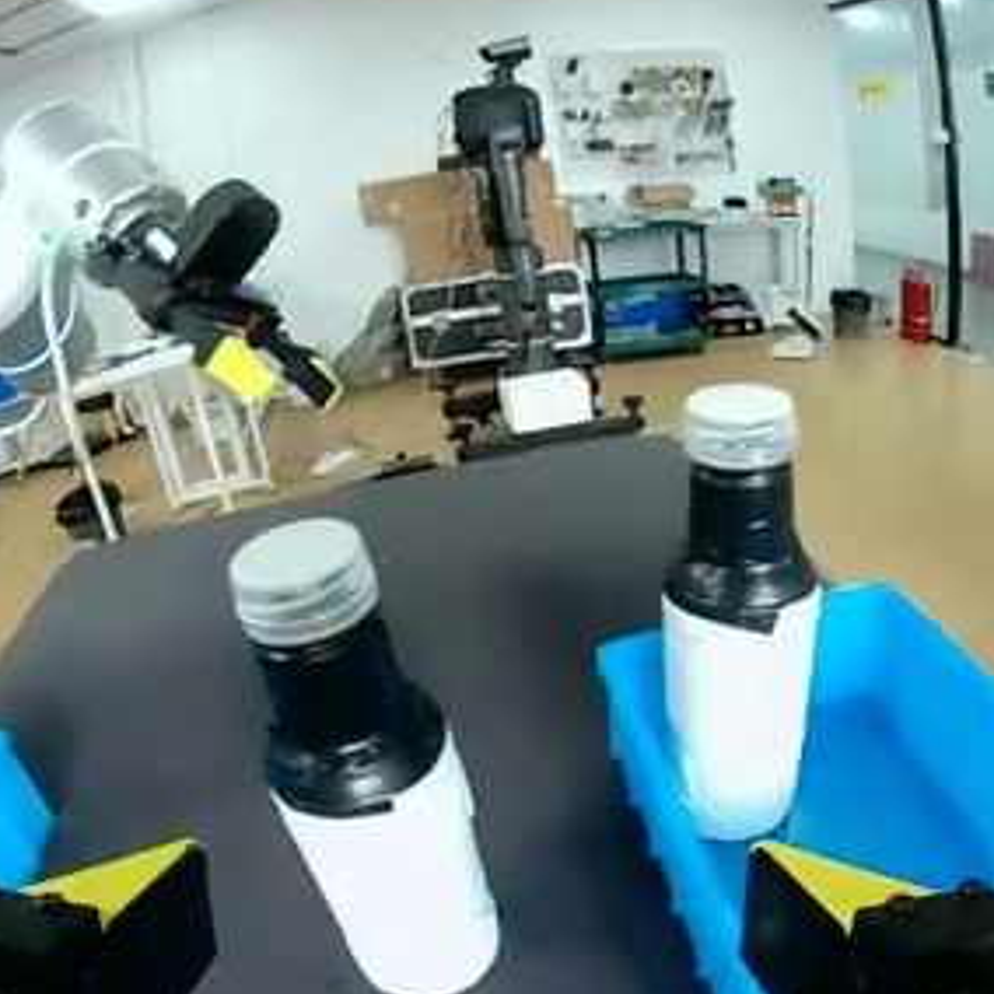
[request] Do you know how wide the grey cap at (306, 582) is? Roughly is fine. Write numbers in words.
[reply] four centimetres
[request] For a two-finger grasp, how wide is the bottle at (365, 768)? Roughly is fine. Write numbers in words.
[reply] six centimetres
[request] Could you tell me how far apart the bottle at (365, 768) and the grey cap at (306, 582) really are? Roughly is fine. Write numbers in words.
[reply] six centimetres
